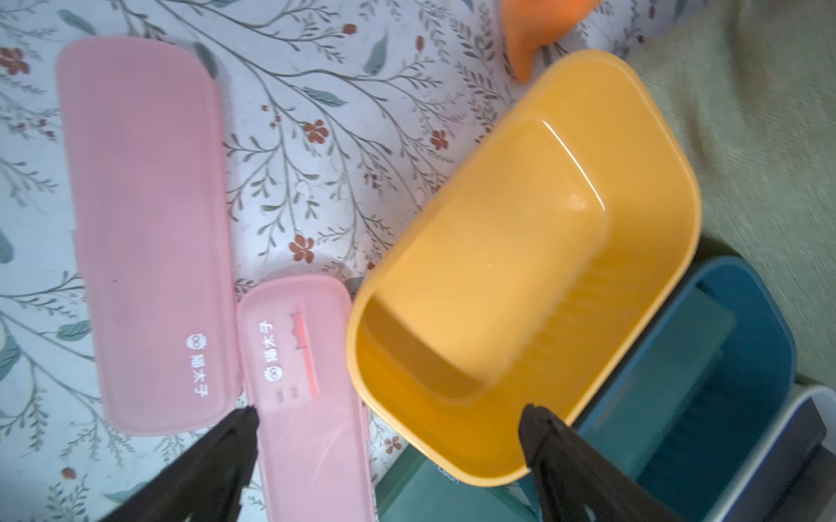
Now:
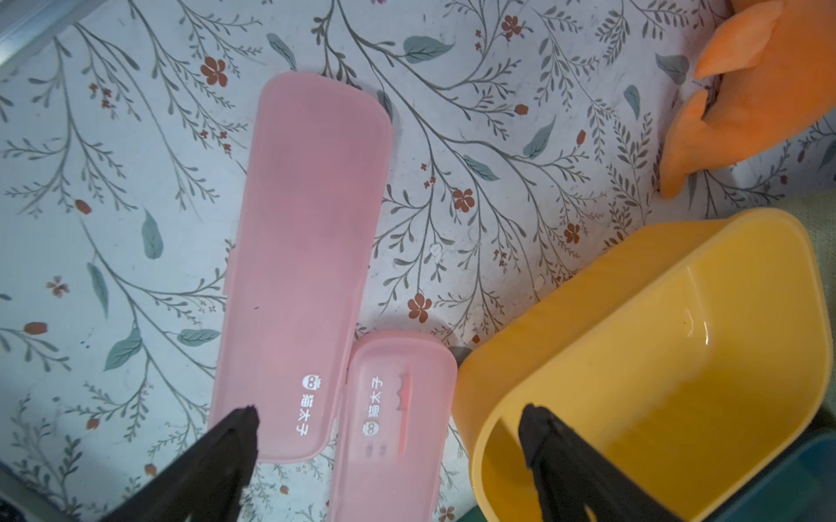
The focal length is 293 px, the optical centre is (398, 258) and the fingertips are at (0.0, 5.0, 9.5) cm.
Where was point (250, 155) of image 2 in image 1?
[65, 135]
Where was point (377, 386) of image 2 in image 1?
[267, 330]
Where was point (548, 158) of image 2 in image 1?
[392, 71]
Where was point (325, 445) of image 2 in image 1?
[235, 400]
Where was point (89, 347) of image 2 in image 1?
out of view
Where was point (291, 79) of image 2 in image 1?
[84, 46]
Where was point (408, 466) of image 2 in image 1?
[326, 402]
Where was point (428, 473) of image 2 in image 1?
[349, 403]
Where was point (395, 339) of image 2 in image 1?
[276, 281]
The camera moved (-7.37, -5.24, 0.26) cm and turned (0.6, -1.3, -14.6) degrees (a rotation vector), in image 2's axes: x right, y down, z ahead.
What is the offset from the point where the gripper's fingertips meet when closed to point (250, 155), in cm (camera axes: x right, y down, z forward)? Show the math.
Match in image 1: (65, 135)
Lens distortion: small
With the camera's turn undone = (65, 135) rotated by (-0.6, 1.3, 14.6) degrees = (121, 65)
Shift in x = 121 − 250 = -129 px
Pixels from centre = 121 − 398 = -277 px
Depth = (focal length × move right − pixels from centre × move ahead) ÷ shift = (293 × (-7.37) − (-277) × 0.26) ÷ (-129) = (-2159.41 − (-72.02)) ÷ (-129) = -2087.39 ÷ (-129) = 16.2 cm
Right of the camera ≈ -8.1 cm
Down from the camera ≈ -5.4 cm
From the fingertips = (right, down, depth) − fingertips = (-8.1, -5.4, 16.2) − (0.0, 5.0, 9.5) = (-8.1, -10.4, 6.7) cm
Between the fingers? no
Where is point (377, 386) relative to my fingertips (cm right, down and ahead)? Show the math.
Match in image 1: (267, 330)
Lens distortion: small
With the camera's turn undone = (267, 330) rotated by (-0.6, 1.3, 14.6) degrees = (260, 298)
Shift in x = 260 − 377 = -117 px
Pixels from centre = 260 − 398 = -138 px
Depth = (focal length × move right − pixels from centre × move ahead) ÷ shift = (293 × (-7.37) − (-138) × 0.26) ÷ (-117) = (-2159.41 − (-35.88)) ÷ (-117) = -2123.53 ÷ (-117) = 18.1 cm
Right of the camera ≈ -1.3 cm
Down from the camera ≈ 7.4 cm
From the fingertips = (right, down, depth) − fingertips = (-1.3, 7.4, 18.1) − (0.0, 5.0, 9.5) = (-1.3, 2.4, 8.6) cm
Between the fingers? no
